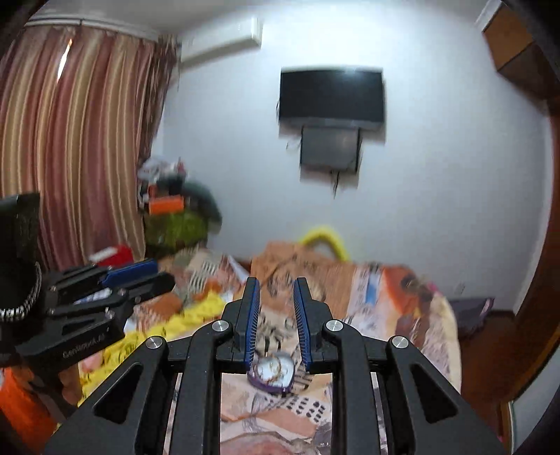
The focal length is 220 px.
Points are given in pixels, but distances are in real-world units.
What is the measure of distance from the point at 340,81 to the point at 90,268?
1567mm

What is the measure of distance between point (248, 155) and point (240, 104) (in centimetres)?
45.5

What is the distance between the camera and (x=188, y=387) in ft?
0.155

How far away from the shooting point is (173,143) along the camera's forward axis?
6.290ft

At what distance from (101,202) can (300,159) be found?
5.434ft

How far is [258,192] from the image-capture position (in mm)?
1685

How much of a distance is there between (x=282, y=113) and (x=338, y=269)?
1.128 m

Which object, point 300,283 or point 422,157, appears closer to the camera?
point 300,283

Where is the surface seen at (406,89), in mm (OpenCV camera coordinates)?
(907, -965, 1027)

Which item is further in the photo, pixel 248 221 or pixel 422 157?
pixel 248 221

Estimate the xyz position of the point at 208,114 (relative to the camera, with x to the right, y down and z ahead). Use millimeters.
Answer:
(-584, -1047, 1678)

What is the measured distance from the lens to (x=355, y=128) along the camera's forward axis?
1210 millimetres

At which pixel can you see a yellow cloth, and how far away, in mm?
(164, 329), 546 mm

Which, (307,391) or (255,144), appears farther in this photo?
(255,144)

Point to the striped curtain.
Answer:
[70, 140]

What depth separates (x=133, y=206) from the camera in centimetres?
159.9

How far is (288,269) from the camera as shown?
0.769 m

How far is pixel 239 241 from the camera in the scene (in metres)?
1.875

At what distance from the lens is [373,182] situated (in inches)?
51.95
